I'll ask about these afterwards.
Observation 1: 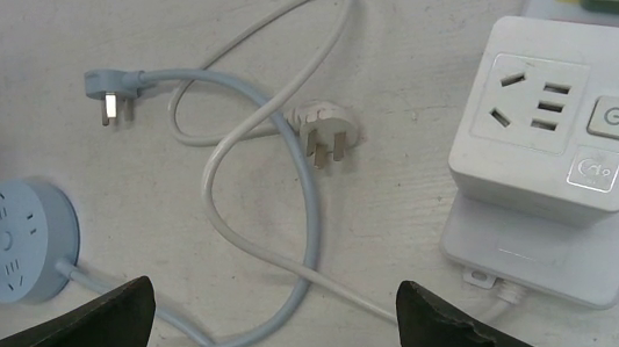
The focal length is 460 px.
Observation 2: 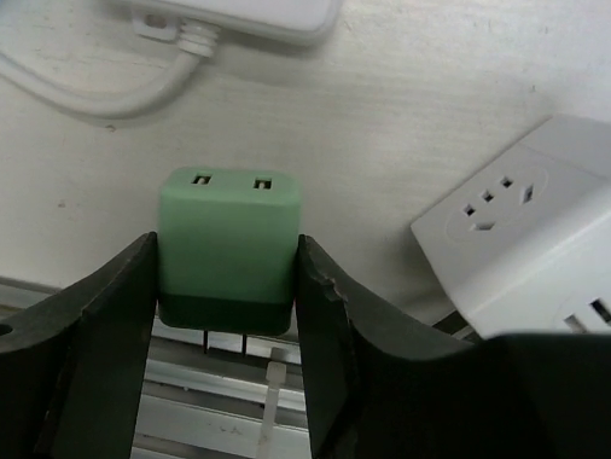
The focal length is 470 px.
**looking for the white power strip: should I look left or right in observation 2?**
right

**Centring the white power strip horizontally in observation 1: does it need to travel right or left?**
left

